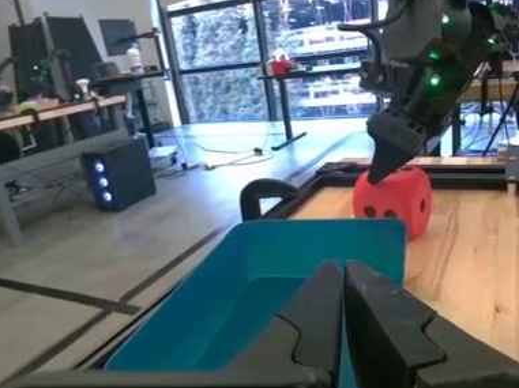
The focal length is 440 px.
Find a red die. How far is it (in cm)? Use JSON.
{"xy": [398, 198], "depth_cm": 53.7}
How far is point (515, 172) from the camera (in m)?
0.669
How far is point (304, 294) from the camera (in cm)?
8.4
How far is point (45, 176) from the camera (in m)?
3.773
